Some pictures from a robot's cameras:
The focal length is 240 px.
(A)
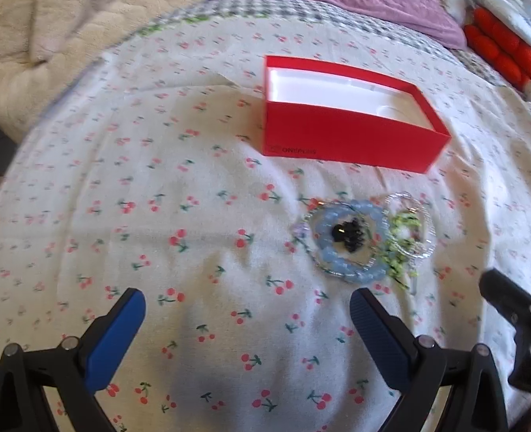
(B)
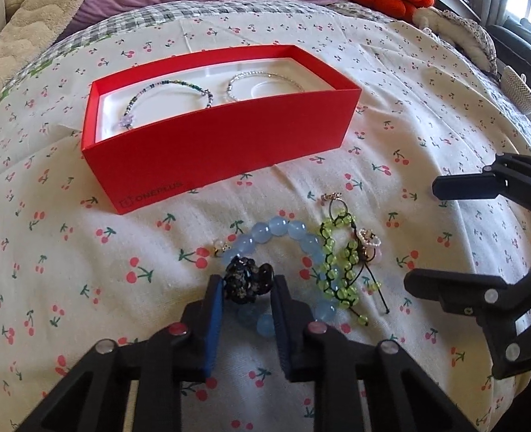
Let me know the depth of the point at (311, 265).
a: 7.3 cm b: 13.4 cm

b

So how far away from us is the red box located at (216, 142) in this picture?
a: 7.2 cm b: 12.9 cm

b

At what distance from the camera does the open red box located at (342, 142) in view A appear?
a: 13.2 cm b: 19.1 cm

b

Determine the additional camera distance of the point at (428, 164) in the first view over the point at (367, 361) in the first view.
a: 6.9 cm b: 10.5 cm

a

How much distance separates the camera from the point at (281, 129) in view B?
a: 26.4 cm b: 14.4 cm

b

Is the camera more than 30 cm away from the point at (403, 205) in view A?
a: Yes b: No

b

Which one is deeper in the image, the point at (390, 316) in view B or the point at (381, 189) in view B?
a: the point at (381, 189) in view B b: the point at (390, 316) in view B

a

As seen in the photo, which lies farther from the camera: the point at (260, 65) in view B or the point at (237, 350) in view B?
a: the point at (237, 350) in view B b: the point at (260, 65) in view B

b

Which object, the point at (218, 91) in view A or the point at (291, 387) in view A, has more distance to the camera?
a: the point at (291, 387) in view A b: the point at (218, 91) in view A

b

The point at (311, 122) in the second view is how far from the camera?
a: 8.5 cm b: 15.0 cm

b

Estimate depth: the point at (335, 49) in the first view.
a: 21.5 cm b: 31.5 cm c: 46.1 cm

b

